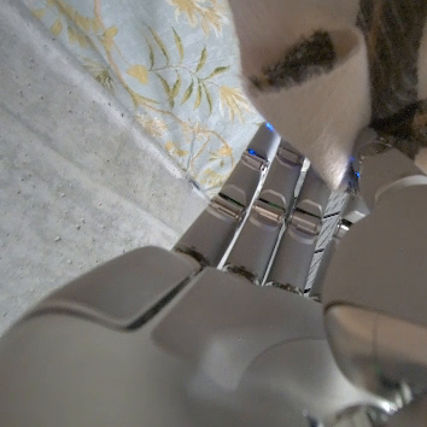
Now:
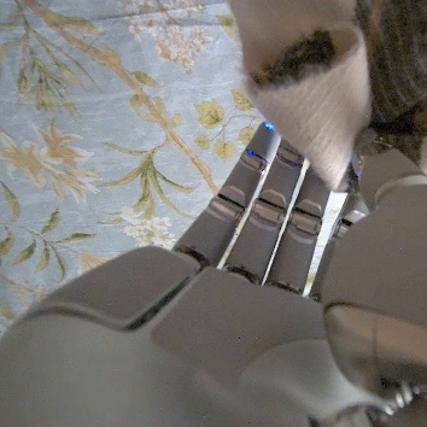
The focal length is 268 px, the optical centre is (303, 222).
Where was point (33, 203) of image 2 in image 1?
[190, 43]
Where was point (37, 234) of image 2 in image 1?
[194, 73]
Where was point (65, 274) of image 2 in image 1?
[211, 108]
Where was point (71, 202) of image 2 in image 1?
[213, 37]
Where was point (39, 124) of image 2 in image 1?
out of view
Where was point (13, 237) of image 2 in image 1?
[180, 78]
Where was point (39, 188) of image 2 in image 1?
[193, 28]
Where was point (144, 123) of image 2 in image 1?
out of view
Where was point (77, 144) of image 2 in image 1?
out of view
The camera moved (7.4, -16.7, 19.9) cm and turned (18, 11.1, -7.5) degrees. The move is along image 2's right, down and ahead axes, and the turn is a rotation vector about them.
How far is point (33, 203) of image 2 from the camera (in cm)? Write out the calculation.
In image 1: (190, 43)
Lens distortion: small, but non-square pixels can throw off triangulation
Depth by eye ≈ 37.4 cm
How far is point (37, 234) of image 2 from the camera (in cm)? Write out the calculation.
In image 1: (194, 73)
Lens distortion: small, but non-square pixels can throw off triangulation
Depth by eye ≈ 40.5 cm
